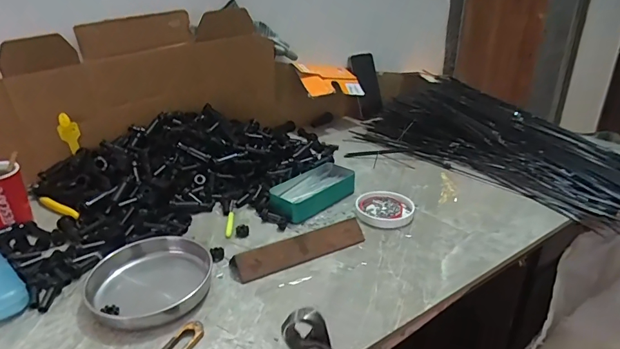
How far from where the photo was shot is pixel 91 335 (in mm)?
437

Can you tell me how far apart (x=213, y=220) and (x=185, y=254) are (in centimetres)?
11.9

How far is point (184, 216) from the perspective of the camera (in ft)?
2.122

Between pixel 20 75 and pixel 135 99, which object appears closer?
pixel 20 75

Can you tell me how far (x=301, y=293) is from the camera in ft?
1.599

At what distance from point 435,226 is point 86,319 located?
1.573 ft

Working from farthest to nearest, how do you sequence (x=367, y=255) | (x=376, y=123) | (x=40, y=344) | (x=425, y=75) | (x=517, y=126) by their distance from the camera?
(x=425, y=75) → (x=376, y=123) → (x=517, y=126) → (x=367, y=255) → (x=40, y=344)

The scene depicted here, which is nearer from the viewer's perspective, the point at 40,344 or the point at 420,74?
the point at 40,344

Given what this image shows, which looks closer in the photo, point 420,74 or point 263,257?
point 263,257

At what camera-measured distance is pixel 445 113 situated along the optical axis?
3.177 ft

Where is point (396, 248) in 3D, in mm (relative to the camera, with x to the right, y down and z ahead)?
(119, 102, 572)

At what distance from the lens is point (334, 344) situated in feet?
1.392

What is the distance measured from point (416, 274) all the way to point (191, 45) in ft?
2.069

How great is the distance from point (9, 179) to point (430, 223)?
2.099 ft

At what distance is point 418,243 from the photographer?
1.920 feet

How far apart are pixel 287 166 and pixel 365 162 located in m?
0.171

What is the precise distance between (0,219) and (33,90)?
9.16 inches

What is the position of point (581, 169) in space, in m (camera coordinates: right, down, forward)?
(0.502, -0.010, 0.764)

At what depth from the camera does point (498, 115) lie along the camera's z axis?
0.944m

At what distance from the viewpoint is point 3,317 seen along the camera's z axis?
18.05 inches

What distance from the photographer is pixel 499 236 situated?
0.607 m

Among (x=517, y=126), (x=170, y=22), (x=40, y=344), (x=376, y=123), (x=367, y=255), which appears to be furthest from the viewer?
(x=376, y=123)

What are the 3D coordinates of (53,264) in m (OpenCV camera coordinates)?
(-0.331, 0.116, 0.532)
